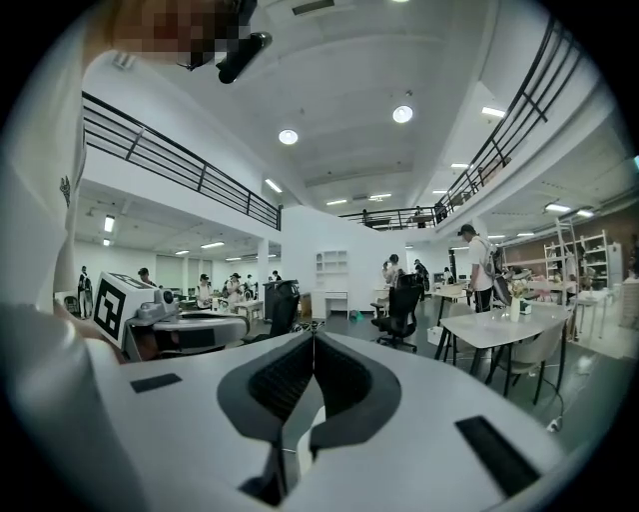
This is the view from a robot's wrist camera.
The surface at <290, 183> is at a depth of 6.16 m.
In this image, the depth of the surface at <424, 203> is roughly 7.78 m.
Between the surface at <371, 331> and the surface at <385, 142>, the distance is 6.18 m.
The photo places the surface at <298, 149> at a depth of 5.08 m.
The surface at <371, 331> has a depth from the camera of 2.71 m.
